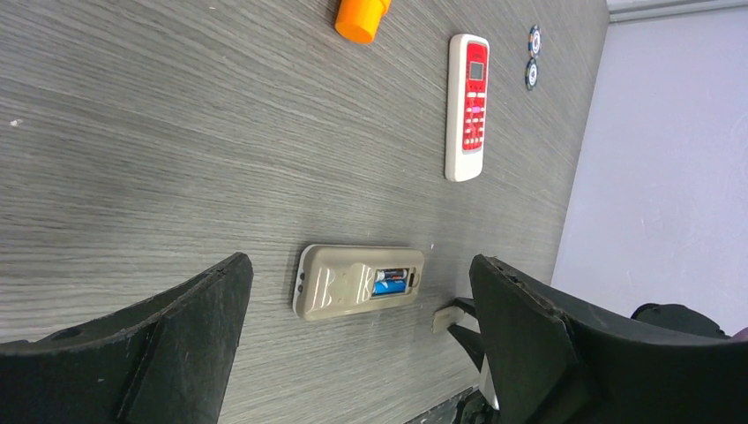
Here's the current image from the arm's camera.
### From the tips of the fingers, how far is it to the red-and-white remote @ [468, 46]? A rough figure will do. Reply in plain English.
Distance is 26 cm.

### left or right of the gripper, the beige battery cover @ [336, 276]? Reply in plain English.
Hmm, left.

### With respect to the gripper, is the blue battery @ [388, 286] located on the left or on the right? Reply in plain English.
Easy: right.

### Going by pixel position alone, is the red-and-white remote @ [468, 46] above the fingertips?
Yes.

